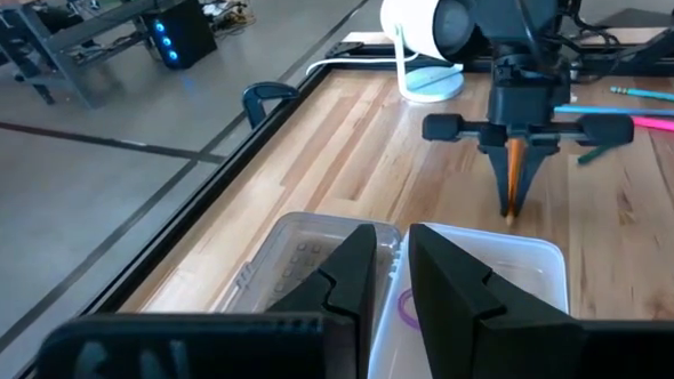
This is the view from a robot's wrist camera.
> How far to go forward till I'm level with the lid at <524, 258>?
0.182 m
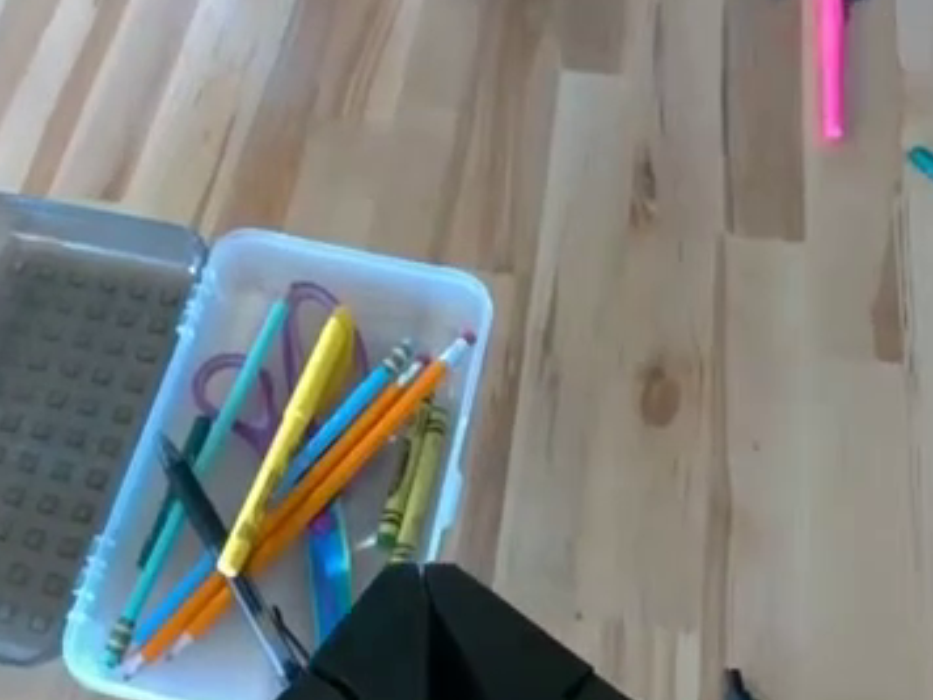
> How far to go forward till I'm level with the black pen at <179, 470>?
0.245 m
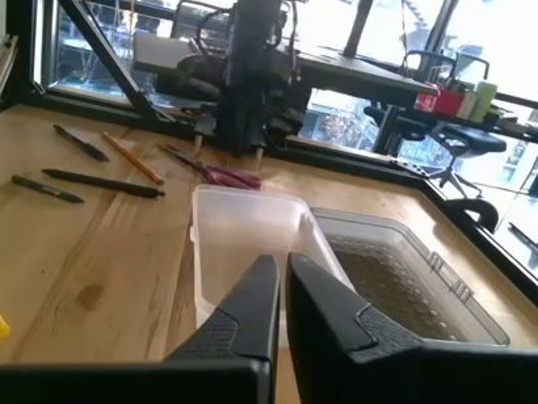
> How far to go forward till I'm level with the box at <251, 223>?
0.368 m
